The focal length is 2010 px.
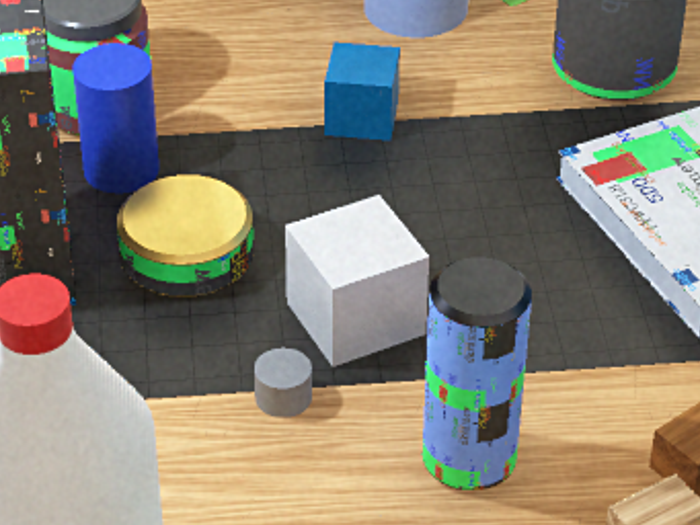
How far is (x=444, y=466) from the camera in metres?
1.11

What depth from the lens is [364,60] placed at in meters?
1.35

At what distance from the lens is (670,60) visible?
138.1 centimetres

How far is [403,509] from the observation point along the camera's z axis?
111.2 cm

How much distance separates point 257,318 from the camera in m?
1.23

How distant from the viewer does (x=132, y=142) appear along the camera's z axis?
1.29 m

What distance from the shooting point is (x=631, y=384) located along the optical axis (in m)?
1.19
